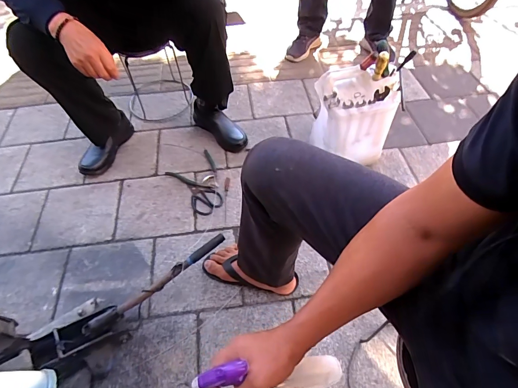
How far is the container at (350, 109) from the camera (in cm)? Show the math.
Opposite edges: (357, 65), (357, 163)
True size ≈ 31.3 cm
Size in pixels = 163 - 65 = 98 px
Focal length ≈ 330 px
Depth = focal length · true size / size in pixels = 330 · 31.3 / 98 = 105.4 cm
